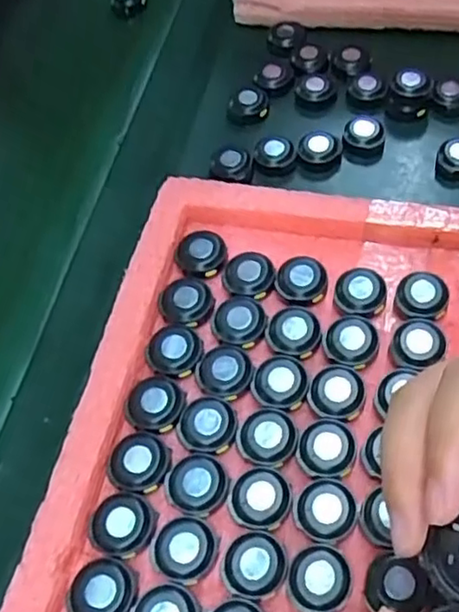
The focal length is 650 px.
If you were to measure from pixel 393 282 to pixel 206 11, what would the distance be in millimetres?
309

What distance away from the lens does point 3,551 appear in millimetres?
352

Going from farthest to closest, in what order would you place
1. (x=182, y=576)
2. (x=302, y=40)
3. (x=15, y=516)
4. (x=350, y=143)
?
(x=302, y=40) > (x=350, y=143) > (x=15, y=516) > (x=182, y=576)

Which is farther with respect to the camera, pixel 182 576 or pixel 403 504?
pixel 182 576

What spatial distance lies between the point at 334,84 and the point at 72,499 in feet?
1.13

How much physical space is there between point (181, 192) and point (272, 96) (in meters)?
0.13

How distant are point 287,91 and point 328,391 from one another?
0.26 metres

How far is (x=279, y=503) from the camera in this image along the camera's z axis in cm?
31.4

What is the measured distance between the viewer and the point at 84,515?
1.047 feet

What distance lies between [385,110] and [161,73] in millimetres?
190

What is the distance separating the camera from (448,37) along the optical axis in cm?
49.6

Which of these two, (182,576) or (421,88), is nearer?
(182,576)

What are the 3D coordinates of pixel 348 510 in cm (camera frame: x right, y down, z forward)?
(5.8, 9.8, 30.8)

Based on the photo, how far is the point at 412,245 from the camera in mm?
382

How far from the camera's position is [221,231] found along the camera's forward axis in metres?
0.41

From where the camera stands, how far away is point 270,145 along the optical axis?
44.9cm

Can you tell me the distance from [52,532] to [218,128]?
295 mm

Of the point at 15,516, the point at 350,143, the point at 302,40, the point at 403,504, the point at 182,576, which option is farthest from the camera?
the point at 302,40

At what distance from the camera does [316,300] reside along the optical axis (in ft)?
1.21

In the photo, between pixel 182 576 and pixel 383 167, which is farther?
pixel 383 167

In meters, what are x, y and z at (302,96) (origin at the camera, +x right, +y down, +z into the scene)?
(0.055, -0.155, 0.478)

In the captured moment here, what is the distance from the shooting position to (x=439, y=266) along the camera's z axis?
375 mm

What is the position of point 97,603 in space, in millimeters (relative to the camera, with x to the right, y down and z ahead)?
(-58, 133, 300)
